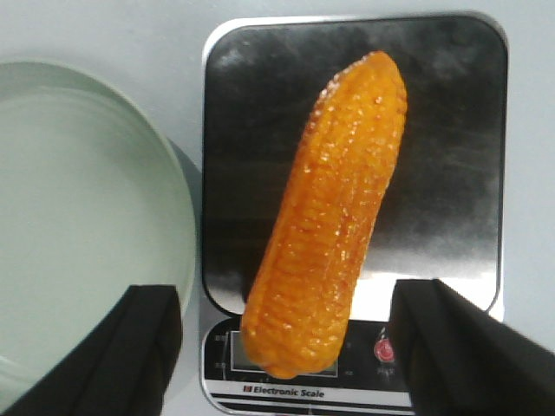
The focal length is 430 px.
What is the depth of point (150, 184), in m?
0.238
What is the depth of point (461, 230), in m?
0.189
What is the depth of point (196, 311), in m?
0.233
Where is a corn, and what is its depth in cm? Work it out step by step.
Pixel: (297, 309)
Edges: (278, 377), (375, 52)
Apparent span = √((375 - 278)² + (377 - 52)²) = 339 px
Physical span ≈ 13.4 cm
Depth = focal length × physical span / apparent span = 430 × 13.4 / 339 = 17.0 cm
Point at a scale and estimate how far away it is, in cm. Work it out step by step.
Pixel: (269, 67)
Edges: (203, 211), (501, 216)
Apparent span = √((501 - 203)² + (216 - 211)²) = 298 px
Physical span ≈ 13.4 cm
Depth = focal length × physical span / apparent span = 430 × 13.4 / 298 = 19.3 cm
